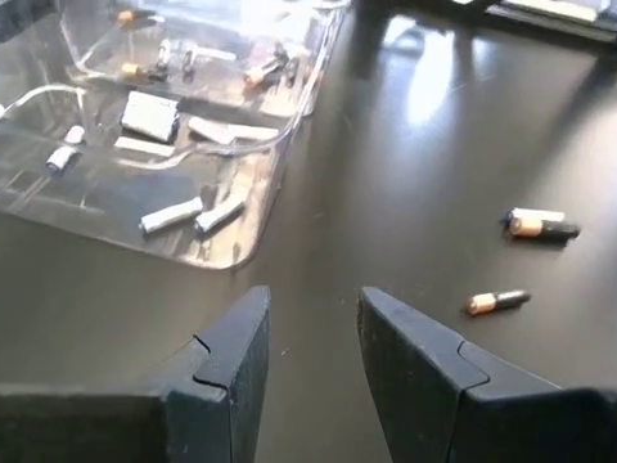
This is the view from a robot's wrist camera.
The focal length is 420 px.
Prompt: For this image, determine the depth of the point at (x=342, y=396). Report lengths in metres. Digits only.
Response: 0.217

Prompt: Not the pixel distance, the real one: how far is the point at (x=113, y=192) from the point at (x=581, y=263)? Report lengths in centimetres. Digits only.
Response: 34.0

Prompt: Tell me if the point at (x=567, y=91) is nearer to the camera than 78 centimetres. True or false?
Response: true

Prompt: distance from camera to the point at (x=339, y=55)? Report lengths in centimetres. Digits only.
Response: 47.6

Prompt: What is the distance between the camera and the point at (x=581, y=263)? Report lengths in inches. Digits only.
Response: 12.5

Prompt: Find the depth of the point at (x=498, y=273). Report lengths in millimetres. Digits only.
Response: 295

